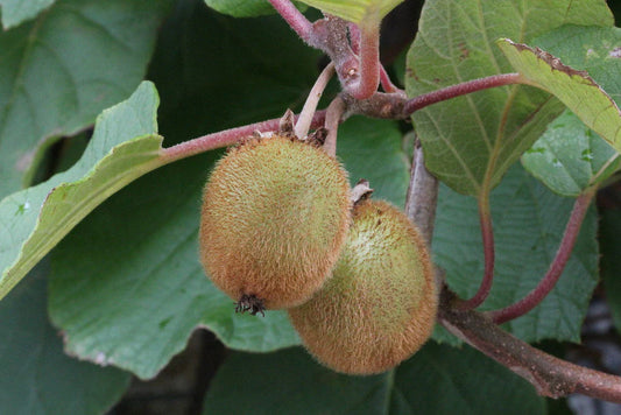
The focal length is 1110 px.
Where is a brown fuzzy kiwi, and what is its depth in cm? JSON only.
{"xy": [274, 222], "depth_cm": 32.6}
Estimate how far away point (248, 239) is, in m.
0.327
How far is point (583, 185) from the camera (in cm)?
41.1
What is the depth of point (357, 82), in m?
0.352
